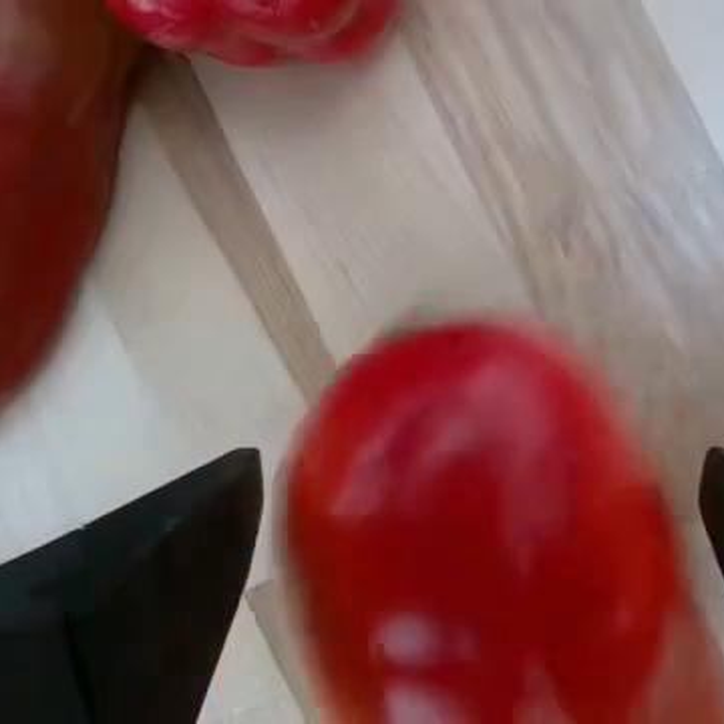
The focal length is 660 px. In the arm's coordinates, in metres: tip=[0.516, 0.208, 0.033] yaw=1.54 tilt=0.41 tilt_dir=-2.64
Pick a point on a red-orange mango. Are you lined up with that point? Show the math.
Red-orange mango: at (475, 527)
Going straight down, the gripper lands at: (481, 476)
Error right in the image ≈ 0.000 m
Error up in the image ≈ -0.007 m
Image right, in the arm's axes = (cos(yaw), sin(yaw)) = (cos(1.54), sin(1.54)) = (0.031, 1.000)
Image up, in the arm's axes = (-sin(yaw), cos(yaw)) = (-1.000, 0.031)
Move = error right × image right + error up × image up = 0.000 × (0.031, 1.000) + (-0.007) × (-1.000, 0.031) = (0.007, 0.000) m
Target = tip + move = (0.516, 0.208) + (0.007, 0.000) = (0.523, 0.208) m
Length of the move = √(0.007² + 0.000²) = 0.007 m
Lined up (within 0.02 m)? 0.007 < 0.02, so yes
